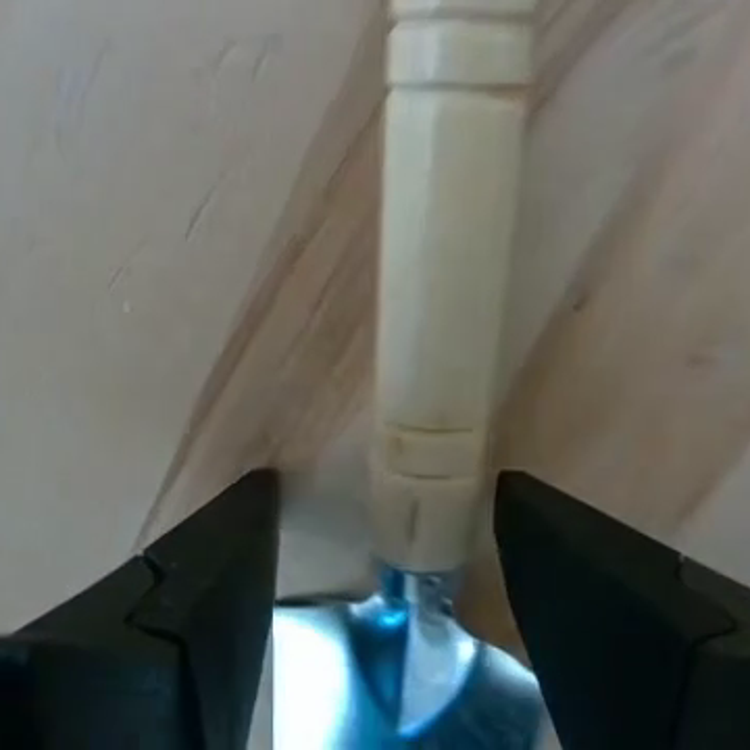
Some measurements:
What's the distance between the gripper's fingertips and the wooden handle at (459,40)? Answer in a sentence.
The wooden handle is located 6.7 centimetres from the end effector's fingertips.
